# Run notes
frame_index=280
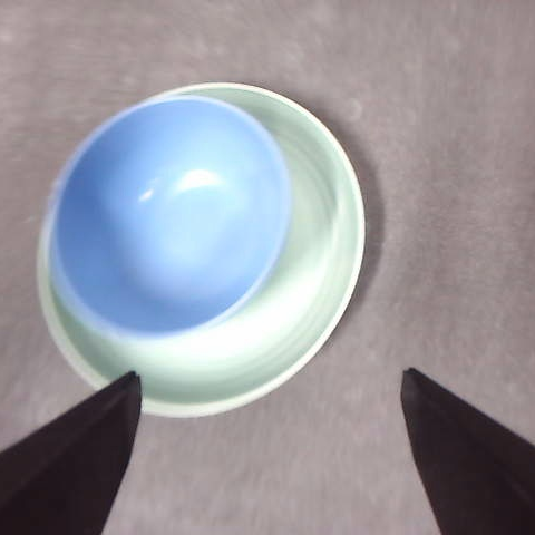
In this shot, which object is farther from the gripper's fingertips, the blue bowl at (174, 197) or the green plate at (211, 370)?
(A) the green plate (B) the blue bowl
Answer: B
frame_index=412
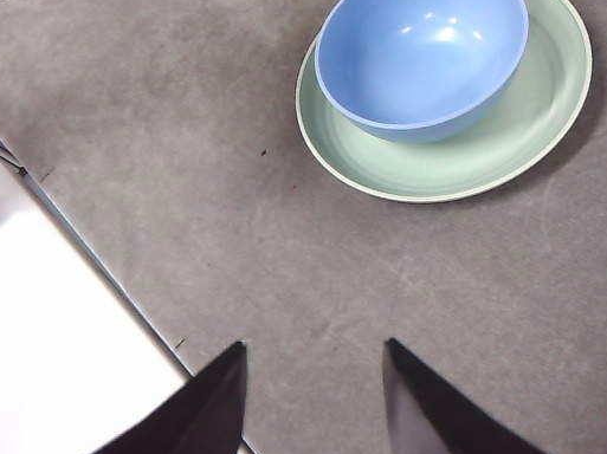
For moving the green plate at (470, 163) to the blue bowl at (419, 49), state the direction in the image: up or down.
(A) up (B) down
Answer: A
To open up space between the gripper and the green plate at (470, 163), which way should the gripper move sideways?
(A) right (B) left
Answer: B
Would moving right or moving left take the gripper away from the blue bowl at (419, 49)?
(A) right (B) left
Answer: B
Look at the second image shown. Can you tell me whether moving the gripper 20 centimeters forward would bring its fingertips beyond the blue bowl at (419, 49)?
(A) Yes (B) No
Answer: B
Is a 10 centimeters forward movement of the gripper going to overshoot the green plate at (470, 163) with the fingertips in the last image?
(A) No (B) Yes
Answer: A
